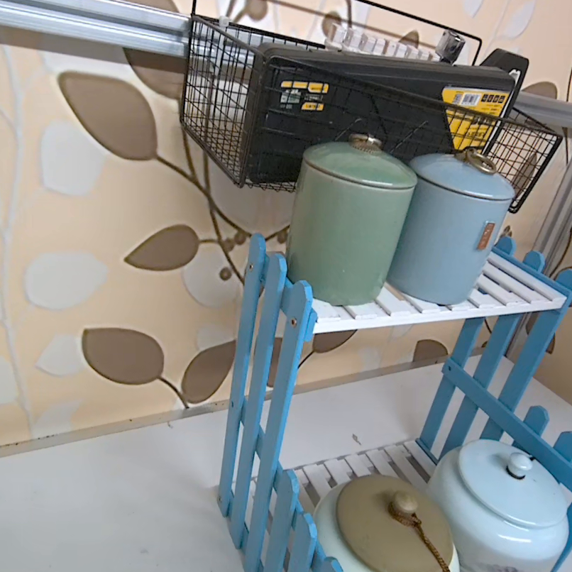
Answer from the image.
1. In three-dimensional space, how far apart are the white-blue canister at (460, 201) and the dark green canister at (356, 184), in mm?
86
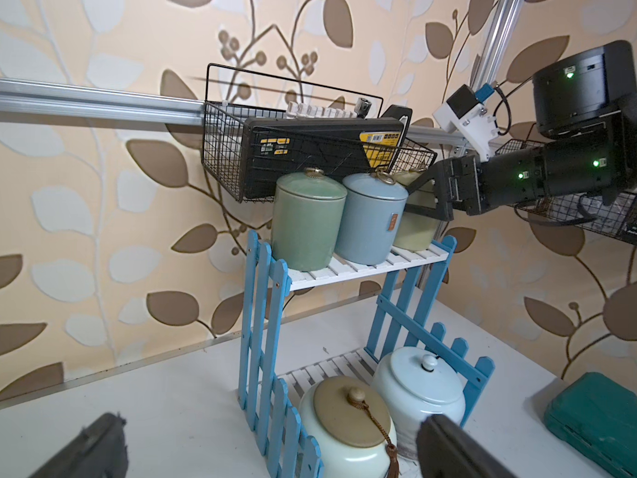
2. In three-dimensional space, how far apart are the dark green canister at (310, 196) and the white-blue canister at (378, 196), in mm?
88
